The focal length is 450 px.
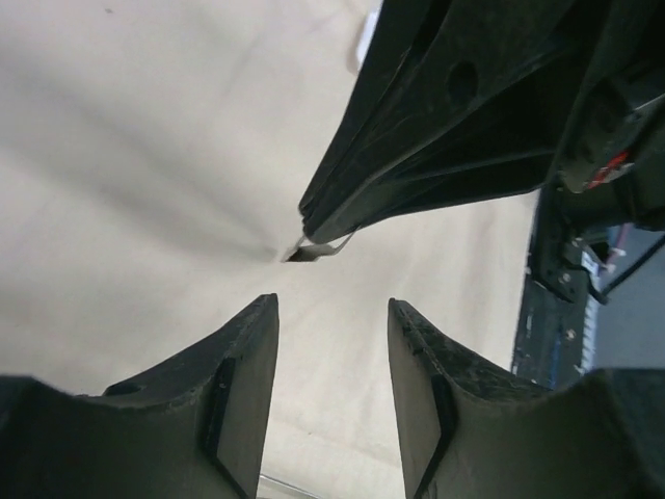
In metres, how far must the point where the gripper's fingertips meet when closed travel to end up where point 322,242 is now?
0.022

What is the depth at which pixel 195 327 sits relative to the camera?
23.3 cm

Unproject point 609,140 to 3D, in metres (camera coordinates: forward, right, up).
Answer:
(0.105, 0.066, 0.026)

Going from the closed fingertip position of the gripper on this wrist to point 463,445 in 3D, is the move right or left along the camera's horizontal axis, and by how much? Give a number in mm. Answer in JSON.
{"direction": "right", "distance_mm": 18}

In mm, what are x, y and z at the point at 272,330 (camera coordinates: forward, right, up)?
(134, -18, -24)

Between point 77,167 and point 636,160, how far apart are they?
22.6 centimetres

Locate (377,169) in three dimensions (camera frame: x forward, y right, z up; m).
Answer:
(0.121, 0.012, 0.021)

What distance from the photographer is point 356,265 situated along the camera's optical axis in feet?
0.982

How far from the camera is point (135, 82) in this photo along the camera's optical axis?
0.238m

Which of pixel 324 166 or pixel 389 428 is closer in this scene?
pixel 324 166

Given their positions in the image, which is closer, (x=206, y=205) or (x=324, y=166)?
(x=324, y=166)

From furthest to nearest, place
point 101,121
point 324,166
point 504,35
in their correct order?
1. point 101,121
2. point 324,166
3. point 504,35

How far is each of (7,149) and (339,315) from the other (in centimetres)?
19.2

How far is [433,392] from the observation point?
2.95 inches

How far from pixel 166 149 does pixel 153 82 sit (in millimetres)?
38

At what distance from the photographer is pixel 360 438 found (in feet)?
0.907

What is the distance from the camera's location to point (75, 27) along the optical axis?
0.226 meters

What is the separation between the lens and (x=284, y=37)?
0.980ft

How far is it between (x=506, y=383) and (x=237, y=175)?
21.5cm

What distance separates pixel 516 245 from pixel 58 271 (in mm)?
356

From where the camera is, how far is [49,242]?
20.3 centimetres

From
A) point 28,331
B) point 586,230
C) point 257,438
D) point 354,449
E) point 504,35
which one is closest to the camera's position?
point 504,35

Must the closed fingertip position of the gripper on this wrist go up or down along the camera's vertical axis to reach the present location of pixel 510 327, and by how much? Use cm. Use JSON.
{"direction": "down", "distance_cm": 4.8}

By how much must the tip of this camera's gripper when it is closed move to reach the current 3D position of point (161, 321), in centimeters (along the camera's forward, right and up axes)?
(7.5, -8.5, -1.7)

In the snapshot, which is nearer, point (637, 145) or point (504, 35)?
point (504, 35)

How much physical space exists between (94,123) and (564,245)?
0.412 meters

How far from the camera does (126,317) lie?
215 millimetres
